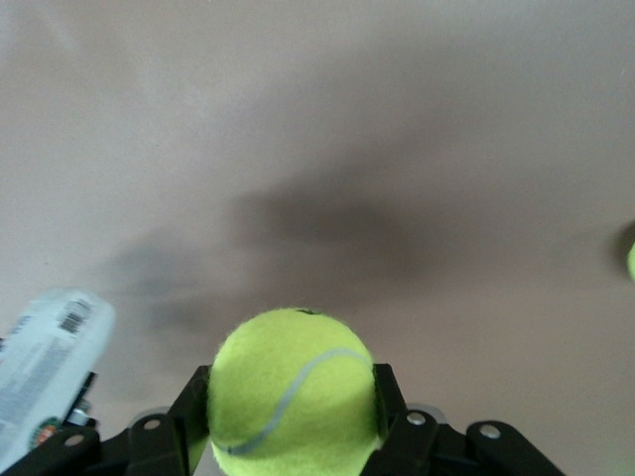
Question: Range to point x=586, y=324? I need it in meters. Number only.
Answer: 0.384

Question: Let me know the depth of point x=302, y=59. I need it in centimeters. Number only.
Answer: 34.6

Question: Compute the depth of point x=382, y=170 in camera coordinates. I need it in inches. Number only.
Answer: 14.7

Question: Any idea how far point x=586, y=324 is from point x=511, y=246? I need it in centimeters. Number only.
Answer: 11.7

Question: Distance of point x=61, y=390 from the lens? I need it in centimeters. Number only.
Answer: 31.7

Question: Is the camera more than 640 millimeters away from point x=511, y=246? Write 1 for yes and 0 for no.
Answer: 0

